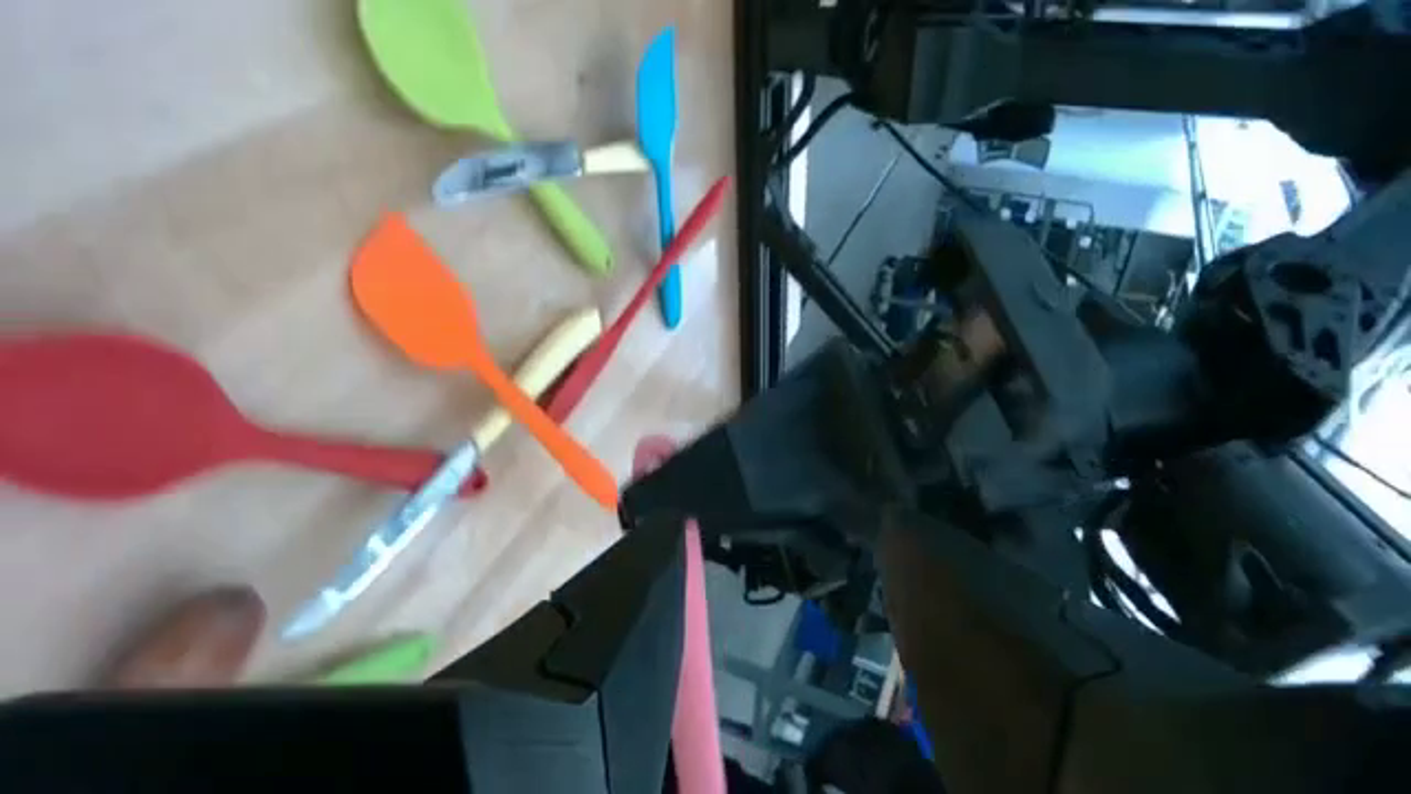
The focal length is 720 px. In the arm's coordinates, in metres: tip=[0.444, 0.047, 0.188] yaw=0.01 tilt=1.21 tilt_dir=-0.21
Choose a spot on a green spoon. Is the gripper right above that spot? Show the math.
Green spoon: at (419, 31)
Where the gripper would land: (41, 347)
Gap right in the picture ~ 0.135 m
Gap up in the picture ~ 0.057 m
Picture right, in the arm's axes = (cos(yaw), sin(yaw)) = (cos(0.01), sin(0.01)) = (1.000, 0.010)
Picture up, in the arm's axes = (-sin(yaw), cos(yaw)) = (-0.010, 1.000)
Move = gap right * picture right + gap up * picture up = 0.135 * (1.000, 0.010) + 0.057 * (-0.010, 1.000) = (0.134, 0.058) m
Goal = tip + move = (0.444, 0.047) + (0.134, 0.058) = (0.578, 0.105) m
Distance to move = sqrt(0.134**2 + 0.058**2) = 0.146 m
Lined up (within 0.02 m)? 0.146 >= 0.02, so no
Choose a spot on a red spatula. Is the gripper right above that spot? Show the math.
Red spatula: at (120, 417)
Where the gripper would land: (41, 347)
Gap right in the picture ~ 0.007 m
Gap up in the picture ~ -0.023 m
Picture right, in the arm's axes = (cos(yaw), sin(yaw)) = (cos(0.01), sin(0.01)) = (1.000, 0.010)
Picture up, in the arm's axes = (-sin(yaw), cos(yaw)) = (-0.010, 1.000)
Move = gap right * picture right + gap up * picture up = 0.007 * (1.000, 0.010) + (-0.023) * (-0.010, 1.000) = (0.007, -0.023) m
Goal = tip + move = (0.444, 0.047) + (0.007, -0.023) = (0.451, 0.024) m
Distance to move = sqrt(0.007**2 + (-0.023)**2) = 0.024 m
Lined up (within 0.02 m)? 0.024 >= 0.02, so no
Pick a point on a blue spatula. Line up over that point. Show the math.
Blue spatula: at (658, 62)
Where the gripper would land: (41, 347)
Gap right in the picture ~ 0.276 m
Gap up in the picture ~ 0.033 m
Picture right, in the arm's axes = (cos(yaw), sin(yaw)) = (cos(0.01), sin(0.01)) = (1.000, 0.010)
Picture up, in the arm's axes = (-sin(yaw), cos(yaw)) = (-0.010, 1.000)
Move = gap right * picture right + gap up * picture up = 0.276 * (1.000, 0.010) + 0.033 * (-0.010, 1.000) = (0.276, 0.036) m
Goal = tip + move = (0.444, 0.047) + (0.276, 0.036) = (0.720, 0.083) m
Distance to move = sqrt(0.276**2 + 0.036**2) = 0.278 m
Lined up before the move (within 0.02 m)? 0.278 >= 0.02, so no
